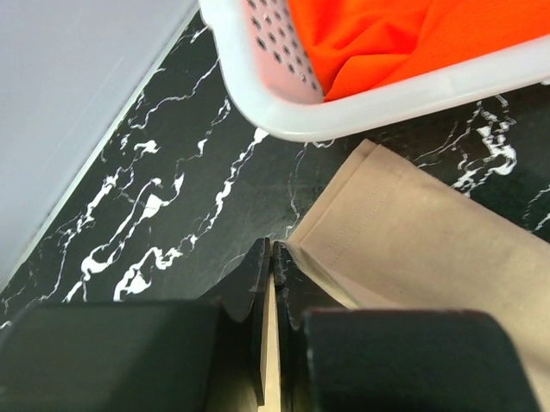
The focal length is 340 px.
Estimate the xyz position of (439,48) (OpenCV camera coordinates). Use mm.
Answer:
(67, -64, 135)

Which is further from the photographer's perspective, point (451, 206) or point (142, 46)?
point (142, 46)

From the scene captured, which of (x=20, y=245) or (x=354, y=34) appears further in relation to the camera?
(x=20, y=245)

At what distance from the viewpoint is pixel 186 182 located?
0.843ft

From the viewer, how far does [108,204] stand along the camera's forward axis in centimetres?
27.8

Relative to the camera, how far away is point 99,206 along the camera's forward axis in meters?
0.280

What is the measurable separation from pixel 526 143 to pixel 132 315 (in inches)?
8.97

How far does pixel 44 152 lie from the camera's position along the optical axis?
11.64 inches

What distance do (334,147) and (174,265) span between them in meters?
0.145

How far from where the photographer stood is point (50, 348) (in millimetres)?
32

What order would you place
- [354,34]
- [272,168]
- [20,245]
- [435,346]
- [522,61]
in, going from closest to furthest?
1. [435,346]
2. [522,61]
3. [354,34]
4. [272,168]
5. [20,245]

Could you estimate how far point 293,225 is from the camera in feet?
0.747

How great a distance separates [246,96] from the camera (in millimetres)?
130

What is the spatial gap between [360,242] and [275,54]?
120 millimetres

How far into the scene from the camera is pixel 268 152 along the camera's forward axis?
23.9 centimetres

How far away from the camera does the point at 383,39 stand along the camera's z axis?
0.560ft

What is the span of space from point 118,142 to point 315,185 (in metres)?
0.172

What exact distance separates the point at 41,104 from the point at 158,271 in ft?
0.540

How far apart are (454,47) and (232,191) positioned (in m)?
0.160

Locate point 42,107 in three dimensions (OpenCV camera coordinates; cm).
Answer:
(-18.7, -8.0, 27.0)

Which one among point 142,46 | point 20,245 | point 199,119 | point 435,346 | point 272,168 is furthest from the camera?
point 20,245

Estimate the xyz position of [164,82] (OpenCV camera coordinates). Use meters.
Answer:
(-0.090, -0.100, 0.273)

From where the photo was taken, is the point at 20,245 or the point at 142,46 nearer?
the point at 142,46
